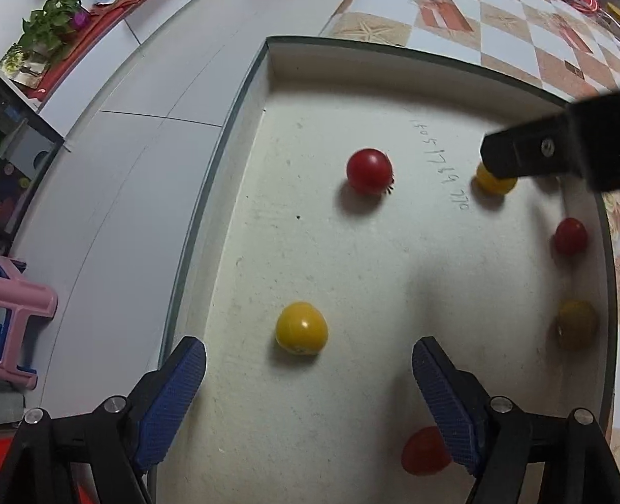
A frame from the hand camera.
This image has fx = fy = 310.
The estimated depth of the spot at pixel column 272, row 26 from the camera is 107 cm.
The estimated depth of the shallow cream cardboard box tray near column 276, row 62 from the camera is 17 cm.
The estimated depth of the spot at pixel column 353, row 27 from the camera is 21 cm.
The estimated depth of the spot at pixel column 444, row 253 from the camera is 14 cm.
